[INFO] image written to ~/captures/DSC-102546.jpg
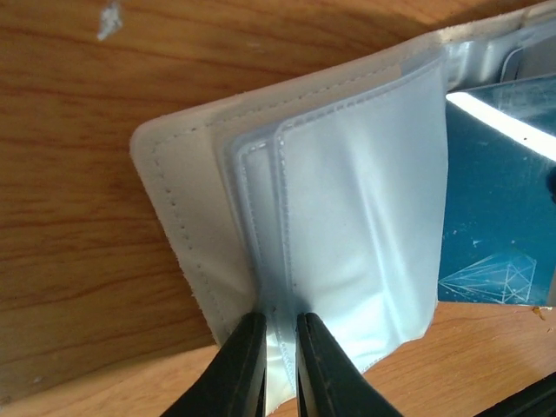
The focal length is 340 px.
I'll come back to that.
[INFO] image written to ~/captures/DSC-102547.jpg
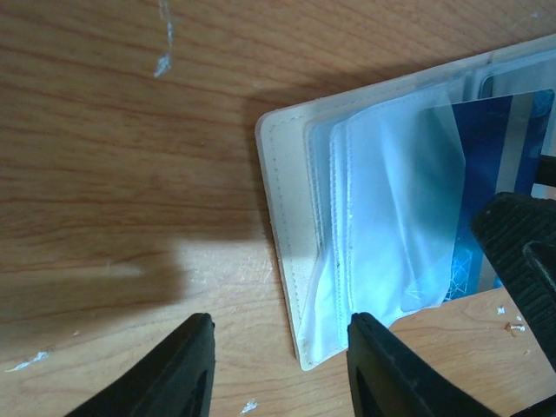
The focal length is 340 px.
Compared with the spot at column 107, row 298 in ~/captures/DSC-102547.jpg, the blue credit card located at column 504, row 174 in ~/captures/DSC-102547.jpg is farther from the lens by three centimetres.
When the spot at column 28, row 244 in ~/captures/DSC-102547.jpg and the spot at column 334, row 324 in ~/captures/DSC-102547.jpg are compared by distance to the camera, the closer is the spot at column 28, row 244 in ~/captures/DSC-102547.jpg.
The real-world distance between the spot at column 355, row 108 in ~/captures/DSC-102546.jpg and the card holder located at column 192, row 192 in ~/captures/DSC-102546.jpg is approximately four centimetres.
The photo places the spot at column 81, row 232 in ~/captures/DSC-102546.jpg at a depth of six centimetres.
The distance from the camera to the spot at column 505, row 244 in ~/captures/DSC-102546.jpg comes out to eleven centimetres.
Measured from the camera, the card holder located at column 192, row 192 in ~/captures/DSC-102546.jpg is seven centimetres away.
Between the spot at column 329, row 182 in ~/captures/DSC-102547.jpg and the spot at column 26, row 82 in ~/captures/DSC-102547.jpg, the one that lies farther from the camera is the spot at column 329, row 182 in ~/captures/DSC-102547.jpg.
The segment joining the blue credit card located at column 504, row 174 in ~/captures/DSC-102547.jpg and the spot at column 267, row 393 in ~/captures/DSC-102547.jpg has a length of thirteen centimetres.
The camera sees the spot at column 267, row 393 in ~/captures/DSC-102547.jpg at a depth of fourteen centimetres.
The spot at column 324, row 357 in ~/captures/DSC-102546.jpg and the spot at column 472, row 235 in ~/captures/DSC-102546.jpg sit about seven centimetres from each other.
